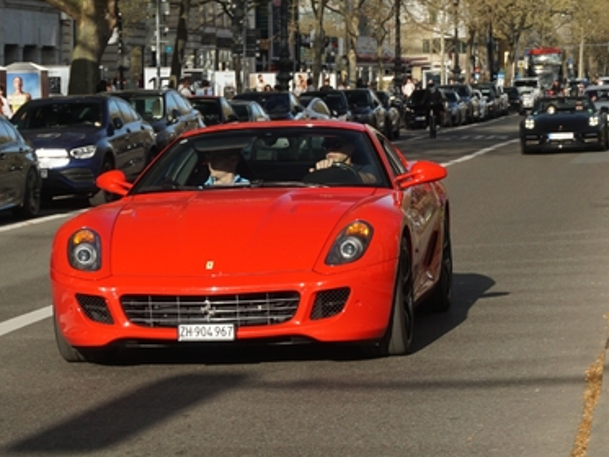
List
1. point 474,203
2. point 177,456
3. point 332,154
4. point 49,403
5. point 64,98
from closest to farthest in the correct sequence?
point 177,456
point 49,403
point 332,154
point 474,203
point 64,98

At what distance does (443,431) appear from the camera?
8411mm

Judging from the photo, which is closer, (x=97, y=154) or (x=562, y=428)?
(x=562, y=428)

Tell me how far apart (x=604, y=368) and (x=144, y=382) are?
7.73 ft

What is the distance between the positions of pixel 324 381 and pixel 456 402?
957mm

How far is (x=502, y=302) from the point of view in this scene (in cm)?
1360

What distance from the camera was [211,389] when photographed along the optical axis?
9.66m

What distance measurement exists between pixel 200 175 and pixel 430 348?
178cm

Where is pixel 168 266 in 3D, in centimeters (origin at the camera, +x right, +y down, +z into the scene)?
(-71, 20, 1006)

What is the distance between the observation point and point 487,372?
10164 mm

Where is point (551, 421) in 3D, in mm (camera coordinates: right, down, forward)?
(1104, 866, 8621)

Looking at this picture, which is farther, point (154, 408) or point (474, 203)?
point (474, 203)

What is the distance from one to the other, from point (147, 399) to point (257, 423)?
933 mm

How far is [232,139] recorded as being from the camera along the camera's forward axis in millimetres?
11809

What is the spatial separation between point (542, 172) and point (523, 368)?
990 inches

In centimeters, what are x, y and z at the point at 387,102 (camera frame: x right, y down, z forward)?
(263, -399, 6051)

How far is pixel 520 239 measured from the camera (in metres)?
19.4

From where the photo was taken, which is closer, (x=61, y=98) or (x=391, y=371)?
(x=391, y=371)

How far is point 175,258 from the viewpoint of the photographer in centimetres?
1010

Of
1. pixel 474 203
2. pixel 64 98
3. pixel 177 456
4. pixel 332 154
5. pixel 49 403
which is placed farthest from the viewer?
pixel 64 98

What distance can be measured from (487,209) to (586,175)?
31.6 feet

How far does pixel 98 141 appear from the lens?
28.7 metres

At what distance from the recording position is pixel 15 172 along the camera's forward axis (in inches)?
1011
